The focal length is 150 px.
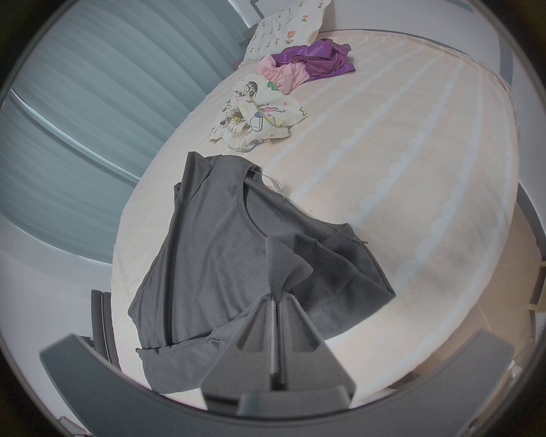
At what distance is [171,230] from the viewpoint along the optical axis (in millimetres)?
284

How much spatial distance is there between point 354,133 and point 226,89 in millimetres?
823

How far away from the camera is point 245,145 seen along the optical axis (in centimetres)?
26.4

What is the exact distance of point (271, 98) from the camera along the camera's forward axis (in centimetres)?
22.5

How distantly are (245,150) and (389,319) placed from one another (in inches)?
13.03

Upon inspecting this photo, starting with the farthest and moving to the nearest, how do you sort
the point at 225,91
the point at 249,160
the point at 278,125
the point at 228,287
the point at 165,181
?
the point at 225,91
the point at 165,181
the point at 249,160
the point at 278,125
the point at 228,287

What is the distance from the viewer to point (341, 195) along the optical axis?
167 millimetres

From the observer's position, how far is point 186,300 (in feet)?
0.712

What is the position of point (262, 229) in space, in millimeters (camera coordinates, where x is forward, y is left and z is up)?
(201, 13, -14)

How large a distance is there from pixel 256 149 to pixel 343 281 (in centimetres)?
26.2

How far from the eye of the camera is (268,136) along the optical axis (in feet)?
0.742

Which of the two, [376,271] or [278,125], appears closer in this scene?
[376,271]

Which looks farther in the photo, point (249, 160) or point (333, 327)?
point (249, 160)

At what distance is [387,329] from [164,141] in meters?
1.735

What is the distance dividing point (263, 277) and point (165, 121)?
1575mm

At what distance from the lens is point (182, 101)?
3.144 feet

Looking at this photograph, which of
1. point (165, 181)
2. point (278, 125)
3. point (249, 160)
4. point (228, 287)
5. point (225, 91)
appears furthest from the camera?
point (225, 91)

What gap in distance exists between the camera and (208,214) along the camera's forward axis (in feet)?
0.859

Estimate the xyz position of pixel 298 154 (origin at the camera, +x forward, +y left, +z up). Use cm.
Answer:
(22.0, -4.1, 10.2)

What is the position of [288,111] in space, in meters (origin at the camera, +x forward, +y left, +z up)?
(0.227, -0.028, 0.189)

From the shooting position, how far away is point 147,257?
1.197 feet

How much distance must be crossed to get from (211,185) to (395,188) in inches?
12.14

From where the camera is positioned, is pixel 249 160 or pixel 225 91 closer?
pixel 249 160
